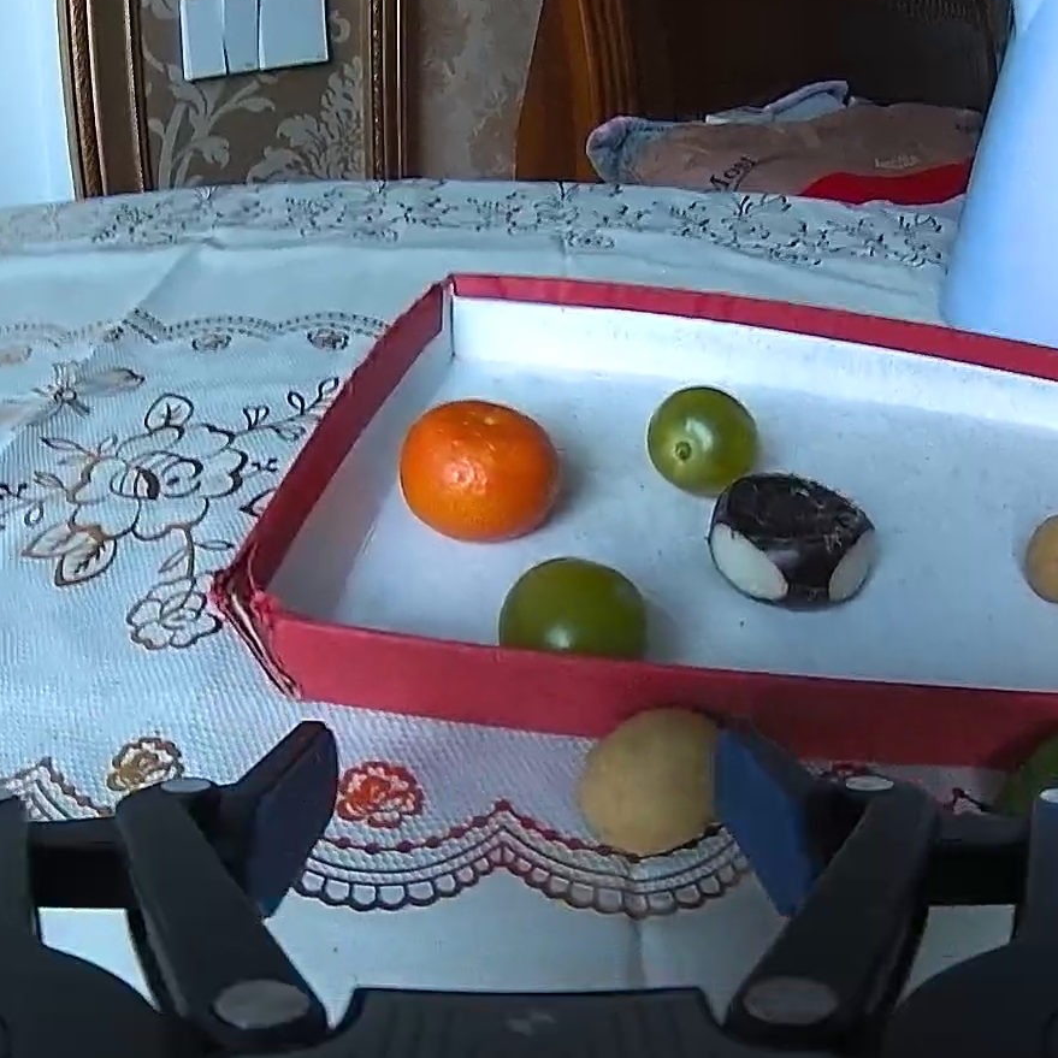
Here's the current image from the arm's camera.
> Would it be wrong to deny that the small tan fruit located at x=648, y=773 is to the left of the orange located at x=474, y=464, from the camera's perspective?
no
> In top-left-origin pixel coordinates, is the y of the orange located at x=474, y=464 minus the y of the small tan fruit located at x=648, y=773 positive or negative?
negative
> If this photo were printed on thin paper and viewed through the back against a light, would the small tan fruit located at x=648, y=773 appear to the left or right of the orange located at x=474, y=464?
left
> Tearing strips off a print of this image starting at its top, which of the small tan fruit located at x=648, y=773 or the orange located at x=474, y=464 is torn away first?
the orange
